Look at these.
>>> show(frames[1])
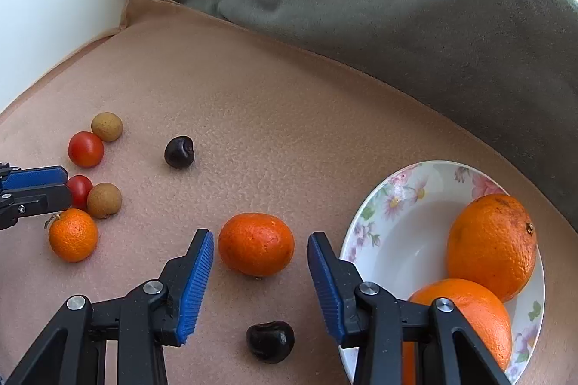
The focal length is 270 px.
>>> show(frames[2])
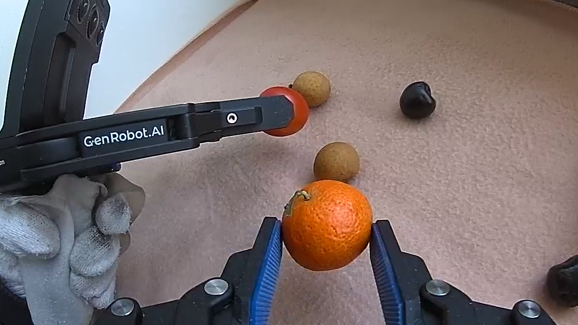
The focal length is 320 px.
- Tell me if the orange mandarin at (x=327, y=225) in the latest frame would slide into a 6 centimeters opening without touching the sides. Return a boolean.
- True
